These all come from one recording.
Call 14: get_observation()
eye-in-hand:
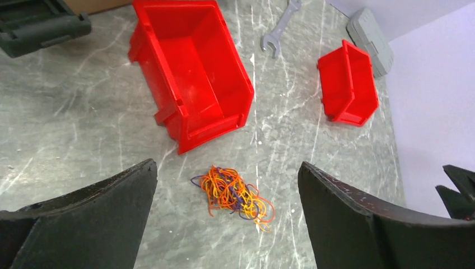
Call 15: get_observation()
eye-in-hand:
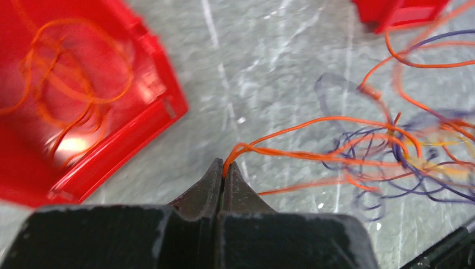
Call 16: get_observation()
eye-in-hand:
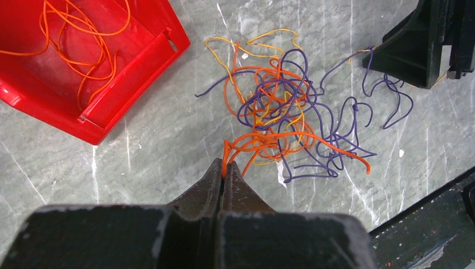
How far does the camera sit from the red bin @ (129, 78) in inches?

7.5 in or so.

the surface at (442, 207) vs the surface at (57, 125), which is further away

That would be the surface at (442, 207).

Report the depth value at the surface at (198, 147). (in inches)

It's about 9.7 in away.

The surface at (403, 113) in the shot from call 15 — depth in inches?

Somewhere near 14.0 in.

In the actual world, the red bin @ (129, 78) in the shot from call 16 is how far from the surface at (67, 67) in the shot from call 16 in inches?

Around 2.7 in.

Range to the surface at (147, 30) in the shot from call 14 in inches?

It's about 10.6 in away.

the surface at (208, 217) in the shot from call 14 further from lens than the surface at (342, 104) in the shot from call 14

no

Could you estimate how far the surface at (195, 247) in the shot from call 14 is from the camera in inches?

The depth is 13.0 in.

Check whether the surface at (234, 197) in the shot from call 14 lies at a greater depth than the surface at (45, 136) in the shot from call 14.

yes

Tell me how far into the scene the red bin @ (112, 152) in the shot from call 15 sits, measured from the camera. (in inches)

It's 6.7 in away.

